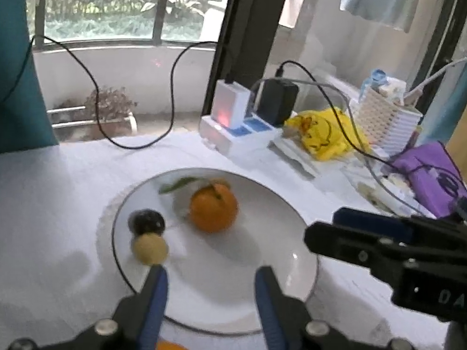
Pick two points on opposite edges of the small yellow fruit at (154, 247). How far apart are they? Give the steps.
Physical size ≈ 2.8 cm
Edges: (133, 251), (167, 246)
Size in the image = √((167 - 133)² + (251 - 246)²) = 34 px
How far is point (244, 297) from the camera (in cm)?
22.5
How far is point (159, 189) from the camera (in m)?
0.270
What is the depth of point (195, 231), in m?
0.264
